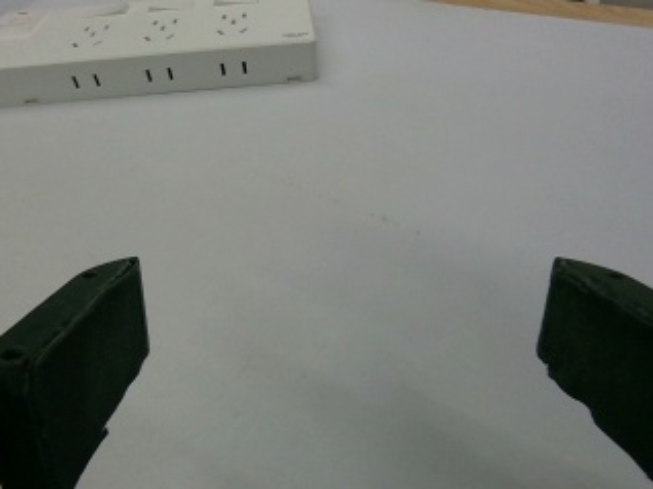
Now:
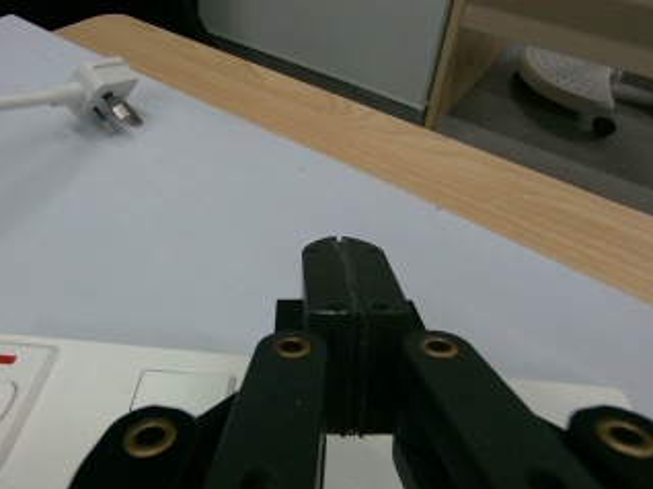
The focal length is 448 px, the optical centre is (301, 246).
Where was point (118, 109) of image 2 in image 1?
out of view
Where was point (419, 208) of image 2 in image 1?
out of view
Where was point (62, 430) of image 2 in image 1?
[53, 24]
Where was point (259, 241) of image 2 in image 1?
[153, 0]
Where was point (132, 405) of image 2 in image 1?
[83, 17]
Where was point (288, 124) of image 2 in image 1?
out of view
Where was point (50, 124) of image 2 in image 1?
out of view
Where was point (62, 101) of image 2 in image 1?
out of view
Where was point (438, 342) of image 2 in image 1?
on the gripper
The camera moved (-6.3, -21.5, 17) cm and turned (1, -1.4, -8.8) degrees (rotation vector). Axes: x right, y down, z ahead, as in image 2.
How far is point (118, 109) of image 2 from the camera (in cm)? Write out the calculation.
Same point in image 1: out of view, so can't triangulate
Depth ≈ 26.0 cm
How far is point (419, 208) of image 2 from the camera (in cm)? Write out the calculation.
Same point in image 1: out of view, so can't triangulate
Depth ≈ 23.1 cm
